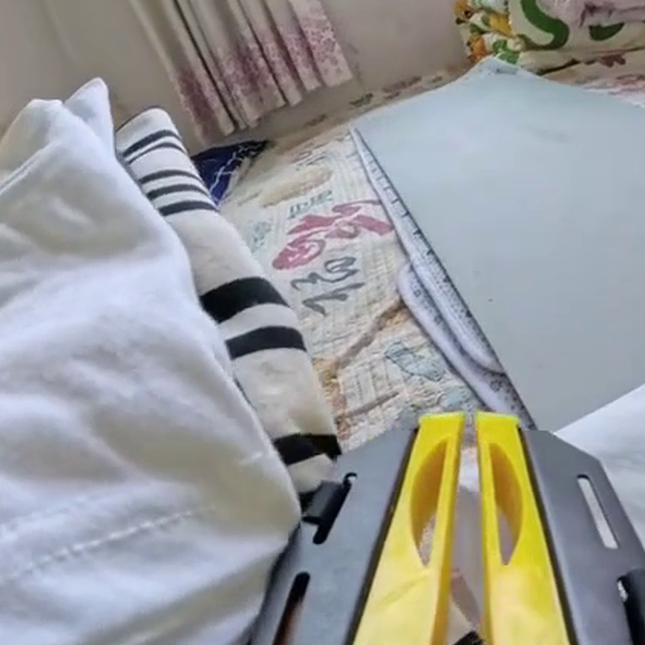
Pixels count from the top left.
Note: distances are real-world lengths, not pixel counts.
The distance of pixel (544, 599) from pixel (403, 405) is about 37.0 centimeters.
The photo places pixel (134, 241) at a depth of 13.0 centimeters.
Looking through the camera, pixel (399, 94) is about 178.4 centimeters away.
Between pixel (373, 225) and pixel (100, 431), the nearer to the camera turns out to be pixel (100, 431).
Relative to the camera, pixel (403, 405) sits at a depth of 42.0 centimeters.
